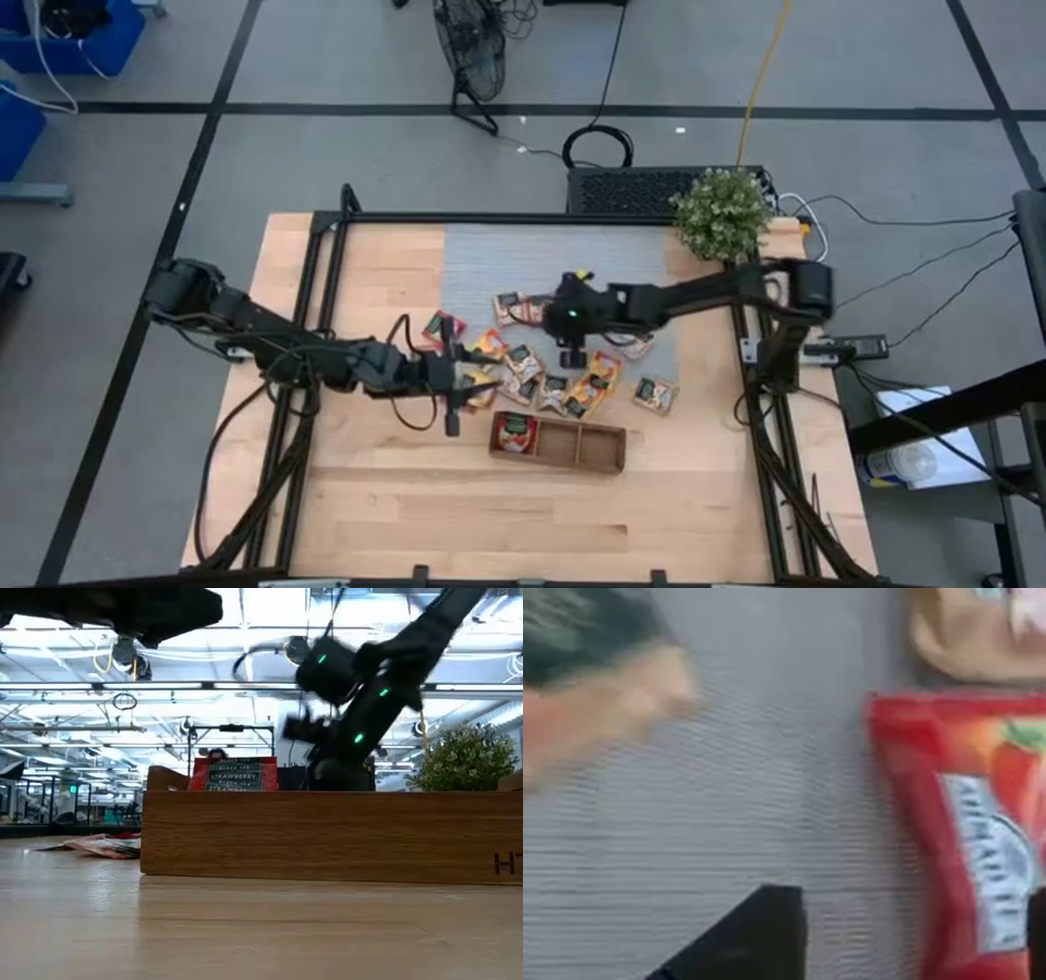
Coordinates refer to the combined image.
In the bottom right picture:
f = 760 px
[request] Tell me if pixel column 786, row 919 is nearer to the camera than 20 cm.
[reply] Yep.
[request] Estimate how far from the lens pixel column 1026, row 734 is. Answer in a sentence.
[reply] From the viewpoint of this photo, pixel column 1026, row 734 is 14.2 cm away.
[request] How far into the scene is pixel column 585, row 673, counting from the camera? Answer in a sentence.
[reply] The range from the camera to pixel column 585, row 673 is 12.8 cm.
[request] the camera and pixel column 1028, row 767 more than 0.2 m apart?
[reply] Nope.
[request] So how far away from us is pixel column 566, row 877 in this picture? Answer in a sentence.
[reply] Measured from the camera, pixel column 566, row 877 is 12.5 cm away.
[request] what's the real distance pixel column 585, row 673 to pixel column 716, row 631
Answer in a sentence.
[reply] Going straight from pixel column 585, row 673 to pixel column 716, row 631 covers 2.5 cm.
